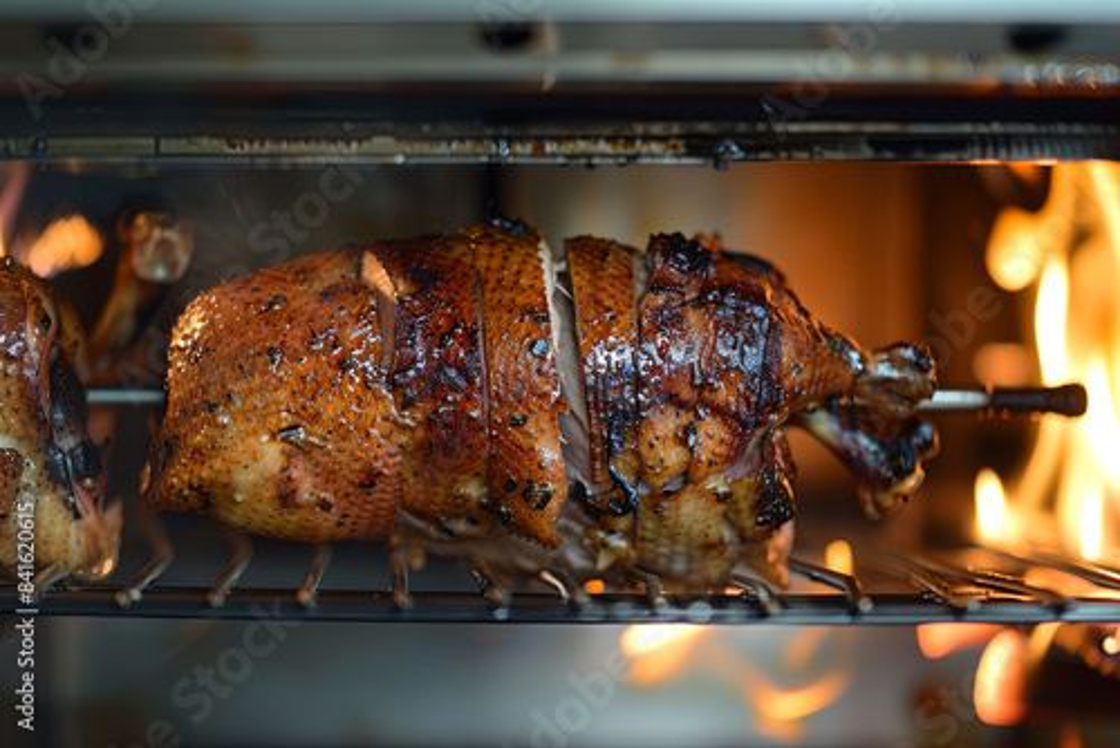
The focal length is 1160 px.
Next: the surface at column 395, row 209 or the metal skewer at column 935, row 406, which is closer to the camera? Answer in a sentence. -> It looks like the metal skewer at column 935, row 406 is nearer.
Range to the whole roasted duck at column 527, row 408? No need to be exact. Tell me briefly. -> Around 39 centimeters.
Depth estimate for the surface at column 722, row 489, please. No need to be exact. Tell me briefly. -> About 41 centimeters from the camera.
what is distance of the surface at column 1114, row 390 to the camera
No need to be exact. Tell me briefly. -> About 49 centimeters.
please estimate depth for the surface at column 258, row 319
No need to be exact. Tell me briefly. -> Approximately 40 centimeters.
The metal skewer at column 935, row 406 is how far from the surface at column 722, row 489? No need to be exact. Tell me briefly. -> About 10 centimeters, straight-line.
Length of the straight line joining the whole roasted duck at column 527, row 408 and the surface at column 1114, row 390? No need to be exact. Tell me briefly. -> Somewhere around 26 centimeters.
